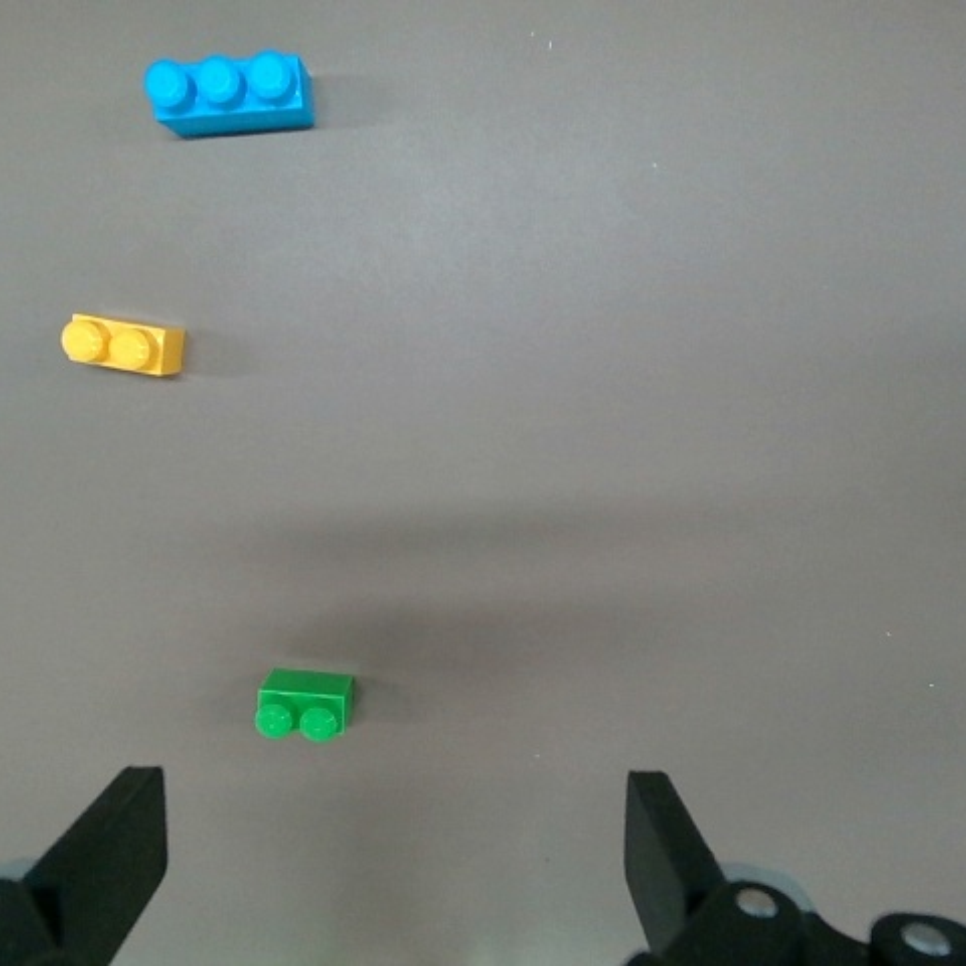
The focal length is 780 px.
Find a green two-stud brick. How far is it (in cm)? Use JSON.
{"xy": [306, 705], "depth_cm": 55.3}
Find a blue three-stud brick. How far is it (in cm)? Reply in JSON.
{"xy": [228, 93], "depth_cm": 47.0}
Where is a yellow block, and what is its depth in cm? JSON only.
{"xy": [123, 347], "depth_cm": 50.2}
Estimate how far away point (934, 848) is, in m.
0.607
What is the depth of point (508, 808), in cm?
61.0
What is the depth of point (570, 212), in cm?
52.6
